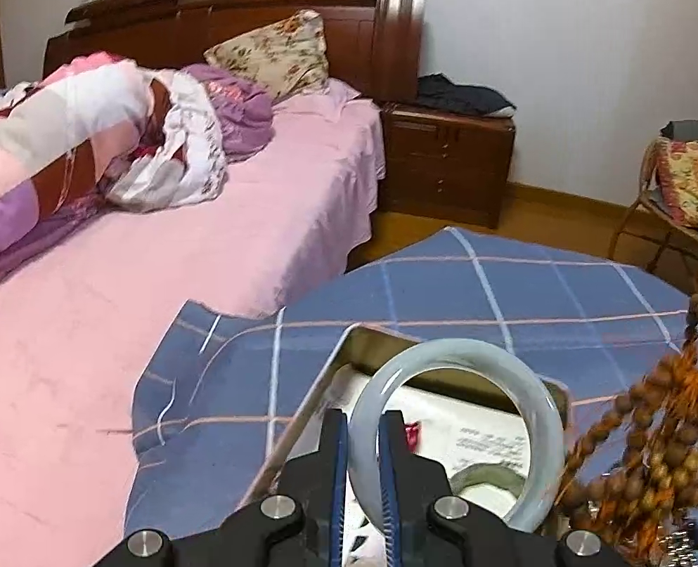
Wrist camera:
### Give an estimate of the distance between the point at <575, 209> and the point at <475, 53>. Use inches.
37.4 inches

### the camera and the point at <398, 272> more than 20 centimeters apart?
yes

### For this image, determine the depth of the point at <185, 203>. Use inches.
33.5 inches

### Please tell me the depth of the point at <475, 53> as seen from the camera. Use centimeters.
171.9 centimeters

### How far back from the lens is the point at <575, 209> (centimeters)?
202.5 centimeters

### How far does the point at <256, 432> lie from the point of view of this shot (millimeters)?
248 millimeters

